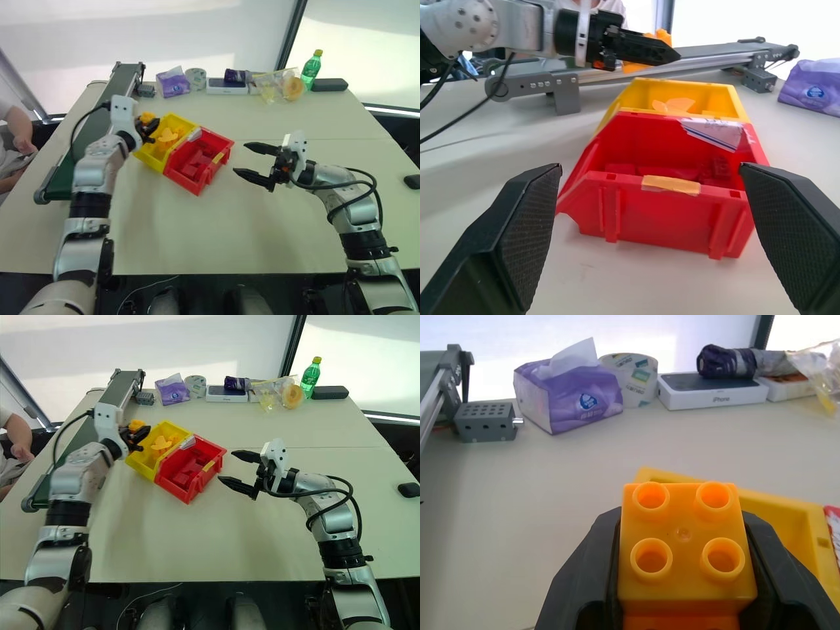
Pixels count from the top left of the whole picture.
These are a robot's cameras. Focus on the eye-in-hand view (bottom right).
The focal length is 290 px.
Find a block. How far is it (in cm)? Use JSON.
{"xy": [684, 549], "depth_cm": 7.2}
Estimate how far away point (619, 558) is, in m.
0.072
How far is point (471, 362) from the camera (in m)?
0.424
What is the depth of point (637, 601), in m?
0.066
